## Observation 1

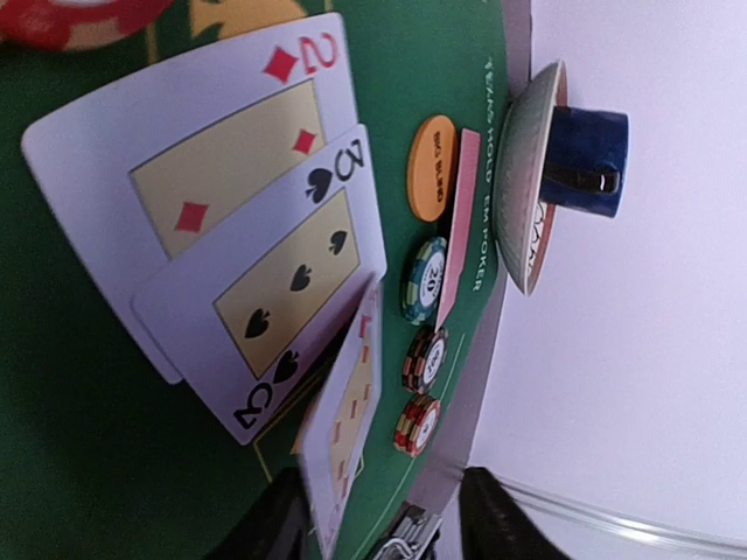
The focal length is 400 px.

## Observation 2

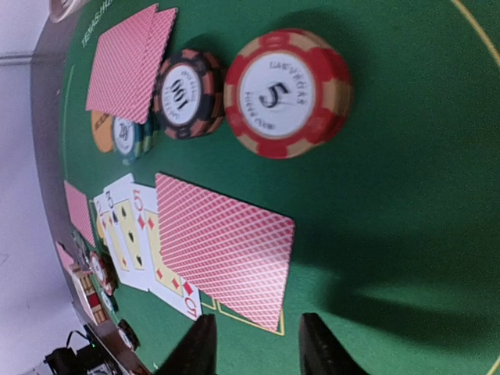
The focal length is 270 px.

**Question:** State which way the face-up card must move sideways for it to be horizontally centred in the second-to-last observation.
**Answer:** right

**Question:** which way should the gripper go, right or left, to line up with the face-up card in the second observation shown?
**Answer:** left

